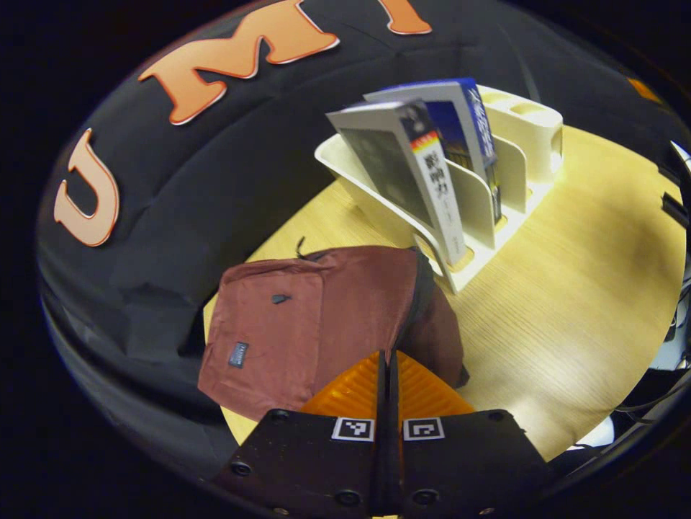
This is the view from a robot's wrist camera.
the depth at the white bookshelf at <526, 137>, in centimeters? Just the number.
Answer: 22.5
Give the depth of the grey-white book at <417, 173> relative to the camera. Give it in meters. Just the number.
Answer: 0.189
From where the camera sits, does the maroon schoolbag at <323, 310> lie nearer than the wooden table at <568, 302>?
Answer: nope
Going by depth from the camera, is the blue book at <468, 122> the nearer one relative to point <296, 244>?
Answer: yep
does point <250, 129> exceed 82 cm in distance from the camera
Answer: nope
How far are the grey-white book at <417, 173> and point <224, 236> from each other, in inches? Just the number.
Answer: 19.7
